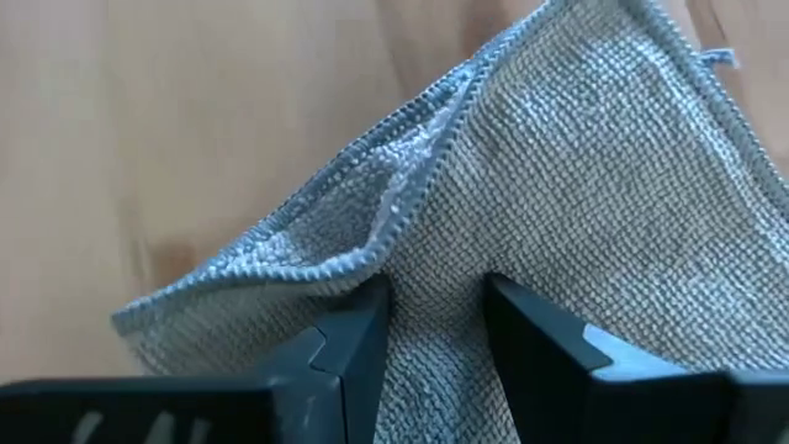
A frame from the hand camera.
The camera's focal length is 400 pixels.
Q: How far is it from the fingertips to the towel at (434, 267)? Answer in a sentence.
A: The straight-line distance between the gripper tips and the towel at (434, 267) is 11 mm.
